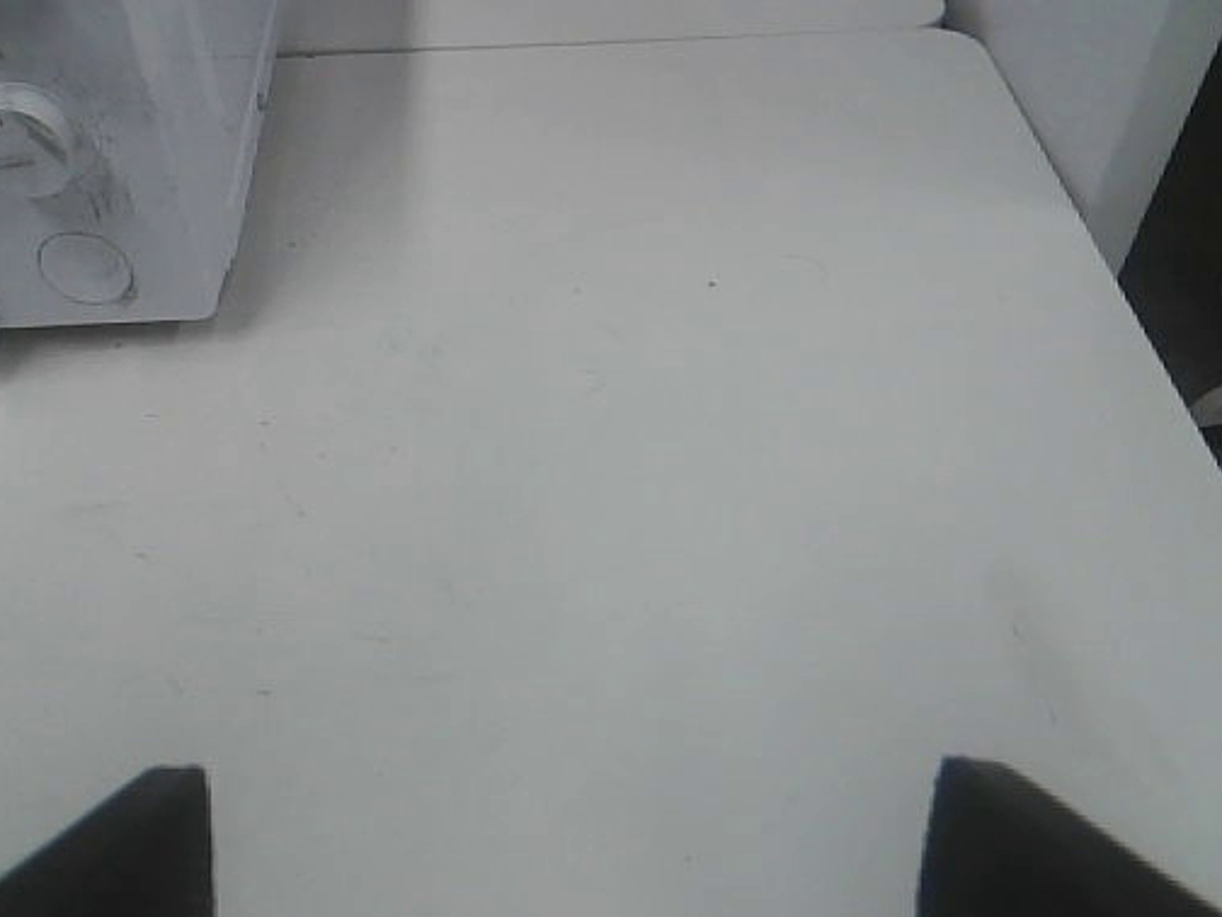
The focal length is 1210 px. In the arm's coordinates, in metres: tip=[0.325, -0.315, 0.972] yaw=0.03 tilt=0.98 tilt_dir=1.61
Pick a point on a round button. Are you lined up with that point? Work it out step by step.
Round button: pixel (86, 268)
Where the gripper would land if lowered vertically: below the image
Offset right in the image ≈ -0.189 m
Offset up in the image ≈ 0.328 m
Image right, in the arm's axes = (cos(yaw), sin(yaw)) = (cos(0.03), sin(0.03)) = (1.000, 0.030)
Image up, in the arm's axes = (-sin(yaw), cos(yaw)) = (-0.030, 1.000)
Move = offset right * image right + offset up * image up = -0.189 * (1.000, 0.030) + 0.328 * (-0.030, 1.000) = (-0.199, 0.322) m
New position = tip + move = (0.325, -0.315) + (-0.199, 0.322) = (0.126, 0.007) m
Distance to move = sqrt((-0.199)^2 + 0.322^2) = 0.379 m
Lined up (within 0.02 m)? 0.379 >= 0.02, so no
